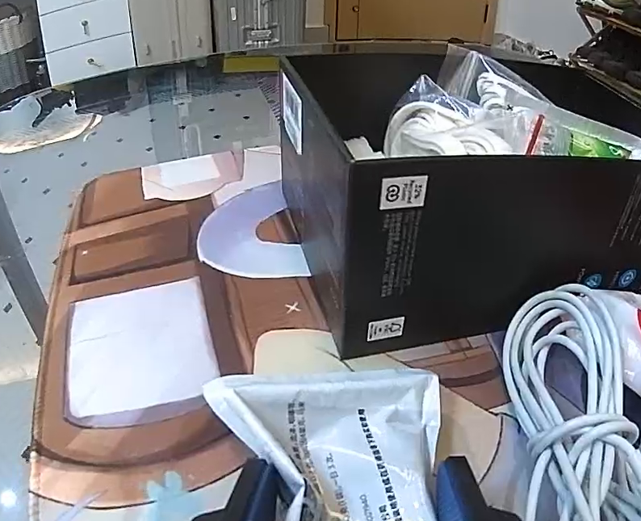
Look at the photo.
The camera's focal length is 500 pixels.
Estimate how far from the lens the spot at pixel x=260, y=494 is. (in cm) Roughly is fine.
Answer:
Looks like 10 centimeters.
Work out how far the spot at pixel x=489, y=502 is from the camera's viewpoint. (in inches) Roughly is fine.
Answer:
The camera is 5 inches from the spot at pixel x=489, y=502.
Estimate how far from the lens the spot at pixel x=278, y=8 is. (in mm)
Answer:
Estimated at 1695 millimeters.
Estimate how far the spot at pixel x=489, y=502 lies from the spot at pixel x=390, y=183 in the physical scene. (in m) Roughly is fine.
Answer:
They're about 0.09 meters apart.
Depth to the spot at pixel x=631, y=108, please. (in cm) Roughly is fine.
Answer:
About 21 centimeters.
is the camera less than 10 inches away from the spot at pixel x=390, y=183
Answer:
Yes.
